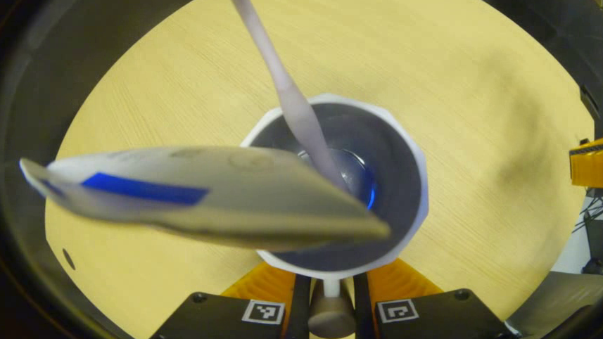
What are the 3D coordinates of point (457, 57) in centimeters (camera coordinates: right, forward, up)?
(19.7, 19.8, 16.0)

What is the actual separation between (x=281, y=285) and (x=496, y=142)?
0.865ft

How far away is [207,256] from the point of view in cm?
20.5

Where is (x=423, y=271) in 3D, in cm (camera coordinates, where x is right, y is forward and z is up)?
(11.5, 17.7, -12.0)

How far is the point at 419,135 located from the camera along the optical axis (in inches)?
7.60

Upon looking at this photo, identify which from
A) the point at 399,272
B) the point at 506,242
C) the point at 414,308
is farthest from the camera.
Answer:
the point at 506,242

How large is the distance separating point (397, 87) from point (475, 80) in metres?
0.116

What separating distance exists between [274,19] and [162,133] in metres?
0.228

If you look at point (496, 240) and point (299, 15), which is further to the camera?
point (299, 15)

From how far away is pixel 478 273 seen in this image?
165 mm

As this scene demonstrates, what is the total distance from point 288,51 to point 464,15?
30.7 cm

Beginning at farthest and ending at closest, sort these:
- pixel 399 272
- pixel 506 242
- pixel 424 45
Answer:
pixel 424 45 > pixel 506 242 > pixel 399 272

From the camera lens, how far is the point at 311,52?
22.4 centimetres

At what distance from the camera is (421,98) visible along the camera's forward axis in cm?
20.0

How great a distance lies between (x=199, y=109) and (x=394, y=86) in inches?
8.69

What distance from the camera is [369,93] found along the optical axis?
0.681 ft

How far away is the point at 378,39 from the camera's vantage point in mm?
215

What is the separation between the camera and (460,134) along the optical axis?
0.620ft

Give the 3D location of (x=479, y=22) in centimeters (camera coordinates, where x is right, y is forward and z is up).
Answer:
(29.0, 19.8, 27.5)

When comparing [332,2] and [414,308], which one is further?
[332,2]

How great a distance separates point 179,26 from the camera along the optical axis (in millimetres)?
266

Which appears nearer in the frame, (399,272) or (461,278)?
(399,272)

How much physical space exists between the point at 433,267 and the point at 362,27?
0.329 meters
